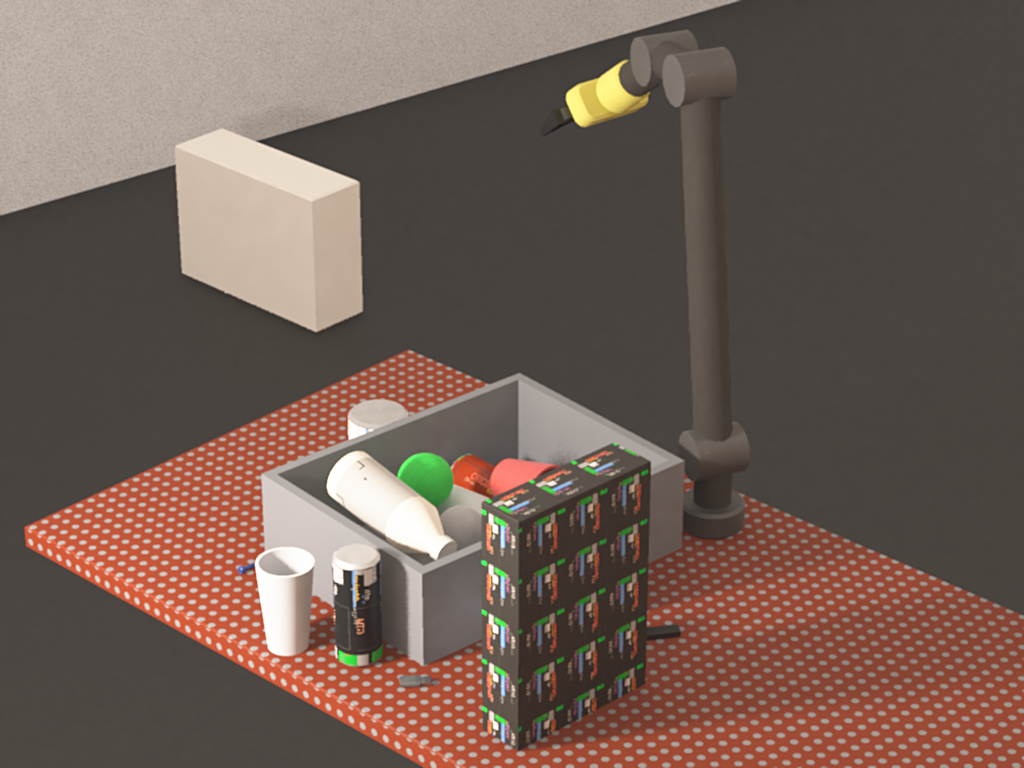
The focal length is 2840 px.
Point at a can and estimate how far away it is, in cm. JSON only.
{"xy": [357, 605], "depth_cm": 314.4}
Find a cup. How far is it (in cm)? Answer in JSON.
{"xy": [286, 598], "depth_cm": 316.4}
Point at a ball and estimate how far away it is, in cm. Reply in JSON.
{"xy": [462, 525], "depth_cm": 324.9}
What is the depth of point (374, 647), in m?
3.178
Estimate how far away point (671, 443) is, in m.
5.291
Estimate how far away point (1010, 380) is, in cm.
552.0
